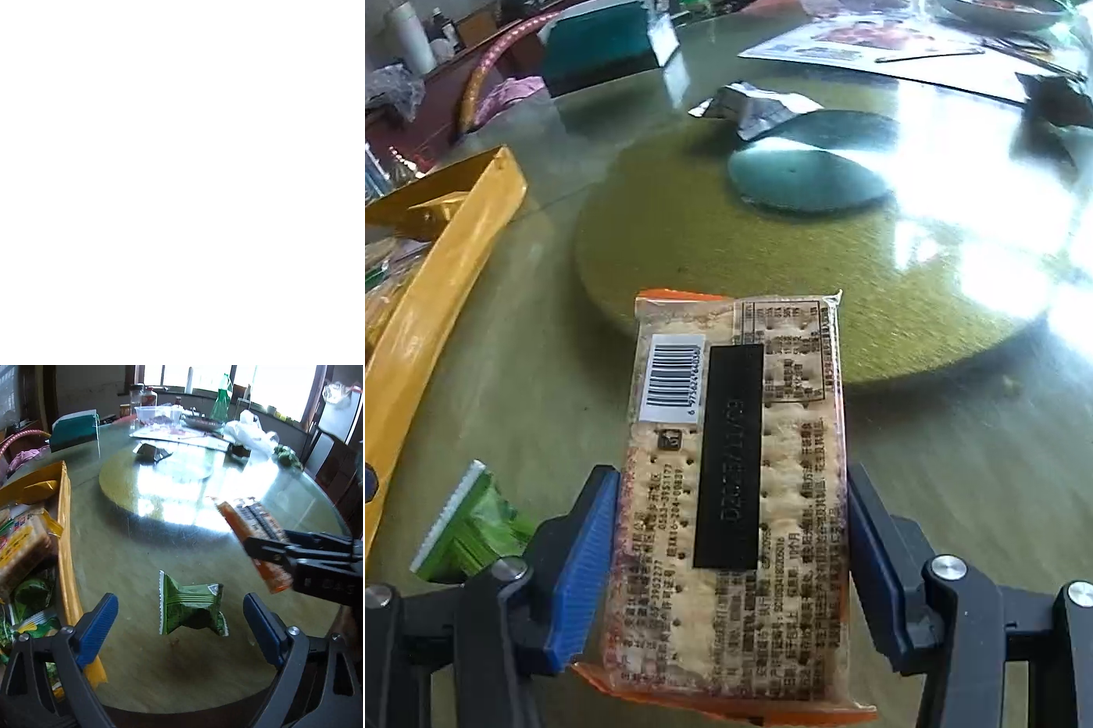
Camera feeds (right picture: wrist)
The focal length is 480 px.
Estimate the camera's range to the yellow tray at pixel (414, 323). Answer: 21 cm
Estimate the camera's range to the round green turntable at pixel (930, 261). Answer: 21 cm
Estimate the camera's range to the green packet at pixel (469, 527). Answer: 15 cm
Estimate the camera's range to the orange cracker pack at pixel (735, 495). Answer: 11 cm
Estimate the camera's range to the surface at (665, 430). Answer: 12 cm
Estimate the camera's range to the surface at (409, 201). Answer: 34 cm
